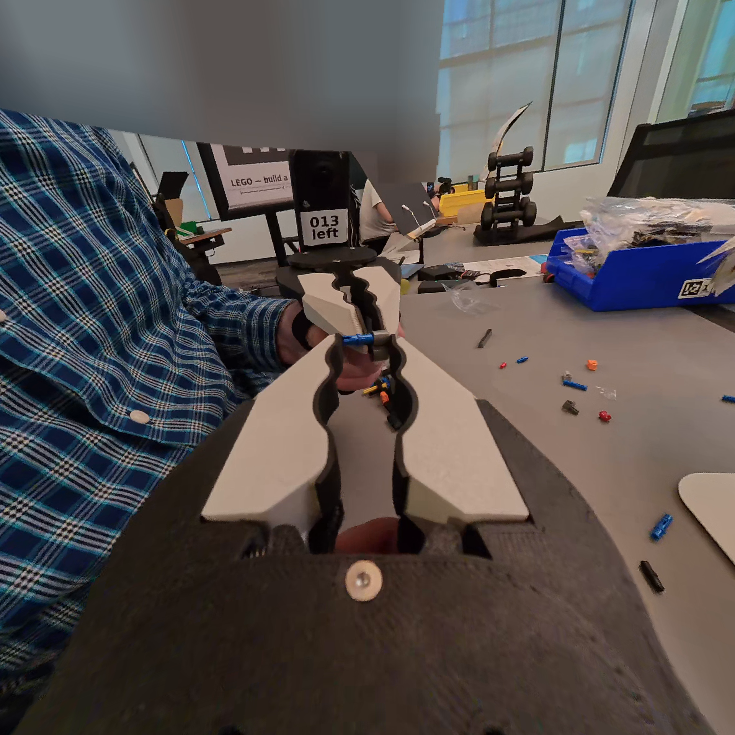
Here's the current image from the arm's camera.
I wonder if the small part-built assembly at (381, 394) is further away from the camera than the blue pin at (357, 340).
yep
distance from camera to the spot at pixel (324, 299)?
17.9 cm
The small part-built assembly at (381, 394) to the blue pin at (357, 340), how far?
24.0 cm
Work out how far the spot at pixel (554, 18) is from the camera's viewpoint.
363.1 cm
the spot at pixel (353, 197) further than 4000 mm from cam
nope
